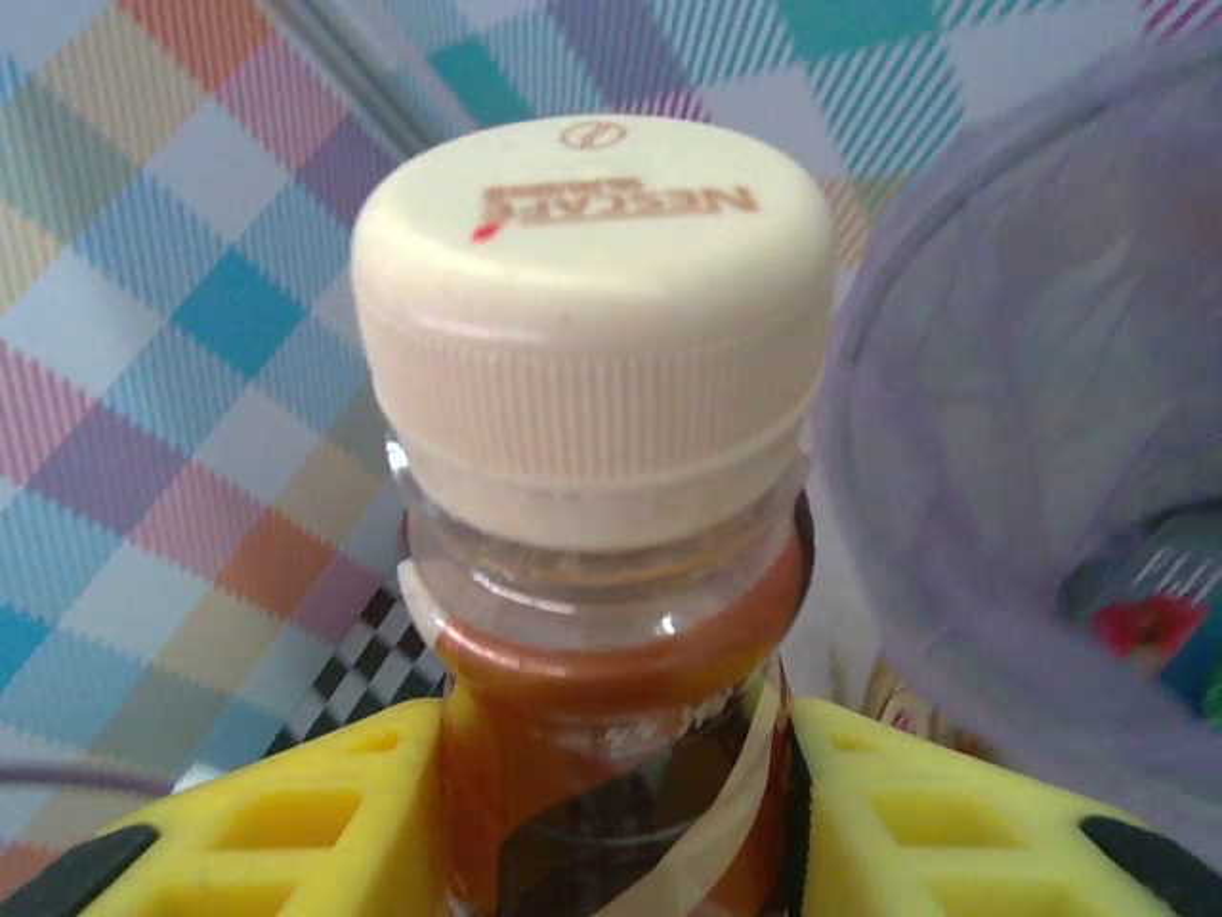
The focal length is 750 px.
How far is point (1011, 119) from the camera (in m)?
0.273
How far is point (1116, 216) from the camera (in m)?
0.283
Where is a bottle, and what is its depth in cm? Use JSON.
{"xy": [596, 295], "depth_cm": 5.0}
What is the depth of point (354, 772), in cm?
7.2
